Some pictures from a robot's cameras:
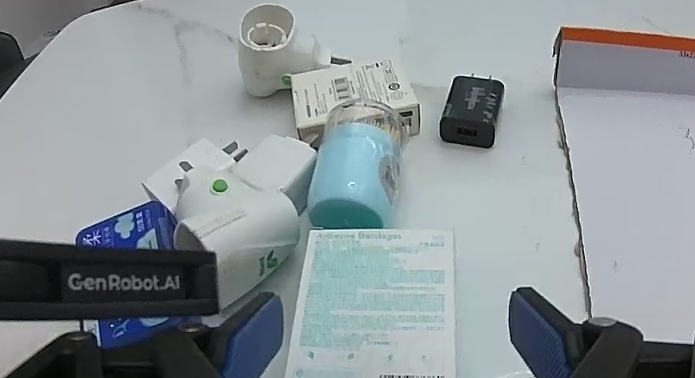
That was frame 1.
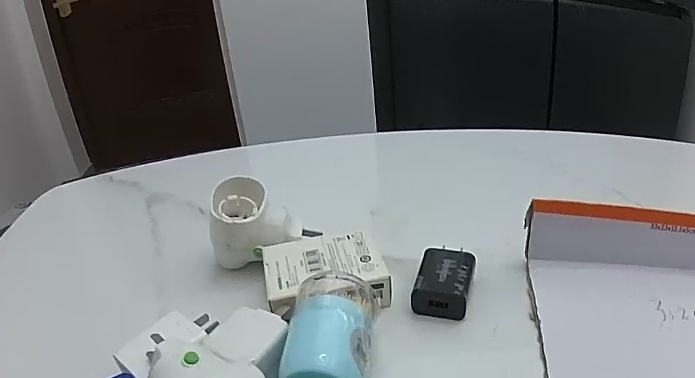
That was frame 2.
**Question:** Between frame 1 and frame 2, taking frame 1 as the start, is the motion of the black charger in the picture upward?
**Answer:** No

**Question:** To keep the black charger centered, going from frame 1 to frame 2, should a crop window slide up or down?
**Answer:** Down

